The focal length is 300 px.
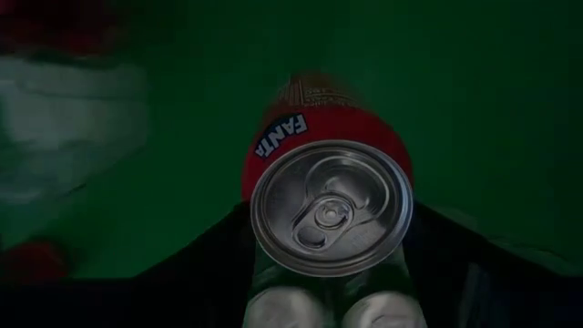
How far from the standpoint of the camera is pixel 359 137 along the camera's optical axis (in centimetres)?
9.4

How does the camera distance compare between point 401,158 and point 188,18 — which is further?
point 188,18

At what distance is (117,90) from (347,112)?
0.933 feet

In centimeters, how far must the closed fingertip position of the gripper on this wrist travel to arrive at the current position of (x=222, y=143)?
21.8

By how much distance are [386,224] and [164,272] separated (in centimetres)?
7.2

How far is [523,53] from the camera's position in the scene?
0.278m

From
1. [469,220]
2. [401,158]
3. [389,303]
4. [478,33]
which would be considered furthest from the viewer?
[469,220]

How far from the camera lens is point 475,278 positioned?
61 millimetres

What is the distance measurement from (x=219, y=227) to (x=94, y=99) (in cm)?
29.5

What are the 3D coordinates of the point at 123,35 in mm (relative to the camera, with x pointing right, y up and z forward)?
(-165, 127, 284)

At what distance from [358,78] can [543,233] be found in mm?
263

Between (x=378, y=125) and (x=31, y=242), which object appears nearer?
(x=378, y=125)

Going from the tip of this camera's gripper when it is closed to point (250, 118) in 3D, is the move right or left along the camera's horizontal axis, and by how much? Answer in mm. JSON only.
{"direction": "left", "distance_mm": 53}

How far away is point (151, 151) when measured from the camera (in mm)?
310

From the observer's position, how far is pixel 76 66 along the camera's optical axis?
29.2 cm

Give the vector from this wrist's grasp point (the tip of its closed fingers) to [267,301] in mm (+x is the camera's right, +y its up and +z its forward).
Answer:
(-29, -77, 100)

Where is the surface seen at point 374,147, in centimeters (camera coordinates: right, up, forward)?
(2.6, 0.6, 9.3)

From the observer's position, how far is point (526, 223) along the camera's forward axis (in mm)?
315

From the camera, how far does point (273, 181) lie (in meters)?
0.098

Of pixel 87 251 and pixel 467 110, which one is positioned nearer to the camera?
pixel 467 110

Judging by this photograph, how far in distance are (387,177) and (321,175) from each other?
21 millimetres

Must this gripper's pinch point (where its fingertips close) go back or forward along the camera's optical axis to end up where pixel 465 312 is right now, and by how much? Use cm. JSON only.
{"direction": "back", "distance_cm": 4.5}

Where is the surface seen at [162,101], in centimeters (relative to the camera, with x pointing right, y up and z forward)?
(-13.3, 6.6, 29.8)

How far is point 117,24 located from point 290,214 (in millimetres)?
290

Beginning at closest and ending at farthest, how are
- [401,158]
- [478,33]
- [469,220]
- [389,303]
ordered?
1. [401,158]
2. [389,303]
3. [478,33]
4. [469,220]

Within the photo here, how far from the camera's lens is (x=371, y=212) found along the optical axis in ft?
0.330

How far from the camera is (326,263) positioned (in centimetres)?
10.8
